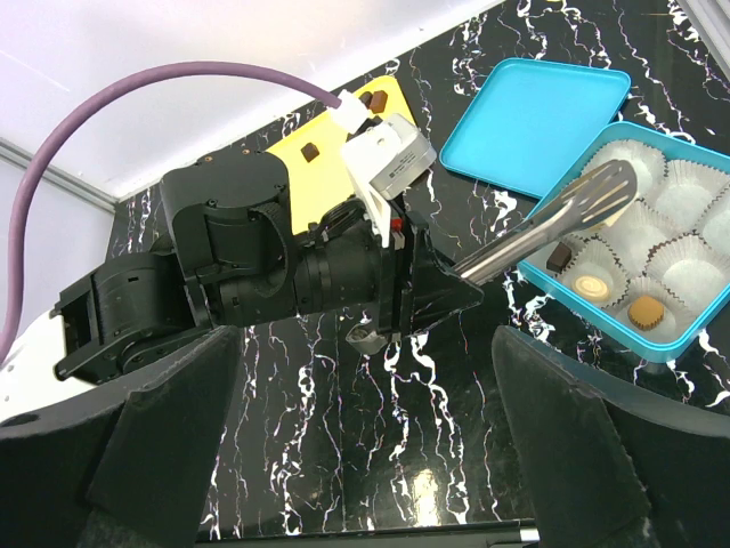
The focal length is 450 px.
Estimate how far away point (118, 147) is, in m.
0.927
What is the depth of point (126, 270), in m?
0.275
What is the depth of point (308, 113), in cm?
81.6
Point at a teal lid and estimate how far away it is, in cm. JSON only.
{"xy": [538, 113], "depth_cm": 58.0}
